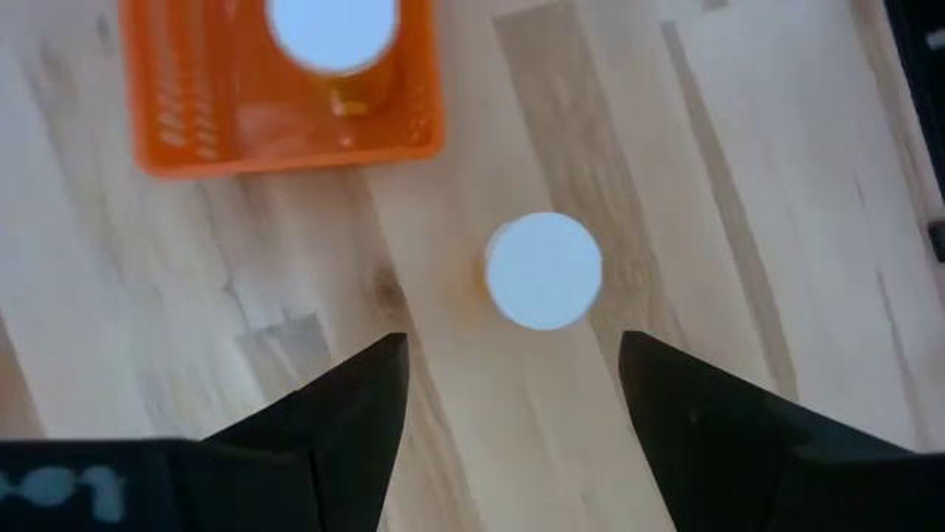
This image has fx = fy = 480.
will need to grip the white cap at [542, 253], how wide is it
Tell me briefly.
Answer: Around 0.045 m across.
Give me the direct distance from the white cap at [542, 253] to the orange basket at [231, 108]. Answer in a sentence.
Answer: That's roughly 0.166 m.
How far away from the viewer does the white cap at [542, 253] sit? Tell me briefly.
Answer: Roughly 0.181 m from the viewpoint.
